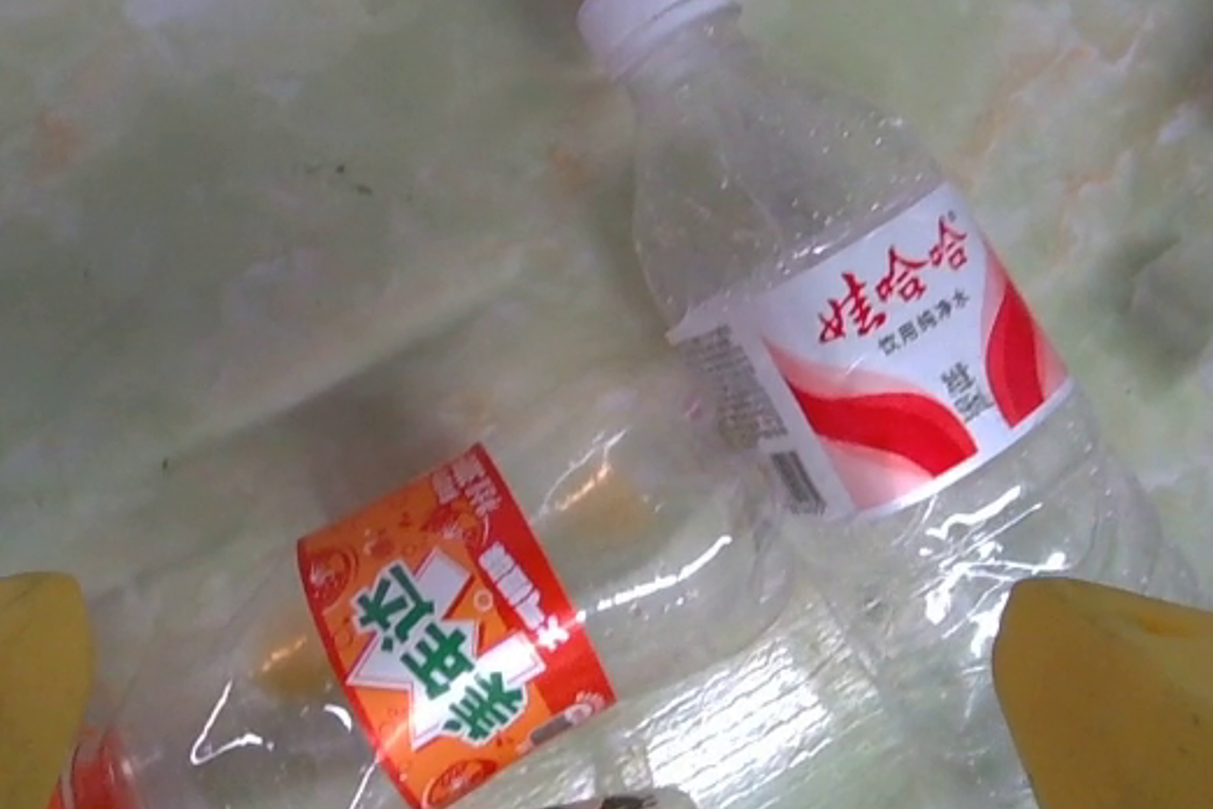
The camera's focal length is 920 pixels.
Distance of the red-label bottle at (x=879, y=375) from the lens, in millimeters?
around 169 mm
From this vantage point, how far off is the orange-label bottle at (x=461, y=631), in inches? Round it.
around 6 in
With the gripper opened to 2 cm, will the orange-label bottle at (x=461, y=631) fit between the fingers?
no
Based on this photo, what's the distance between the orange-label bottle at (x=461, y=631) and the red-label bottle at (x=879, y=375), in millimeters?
around 89 mm
